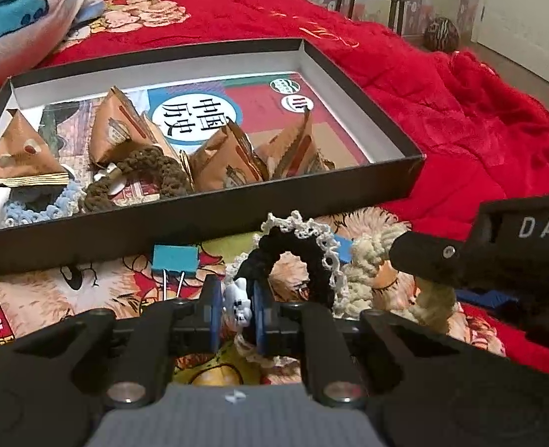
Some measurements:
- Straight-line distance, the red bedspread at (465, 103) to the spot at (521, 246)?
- Approximately 38.6 cm.
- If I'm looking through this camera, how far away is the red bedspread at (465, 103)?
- Approximately 39.4 cm.
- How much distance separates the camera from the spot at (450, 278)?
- Approximately 12.9 cm.
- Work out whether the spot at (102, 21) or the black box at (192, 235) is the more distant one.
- The spot at (102, 21).
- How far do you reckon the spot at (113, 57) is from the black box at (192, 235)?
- Approximately 22.8 cm.
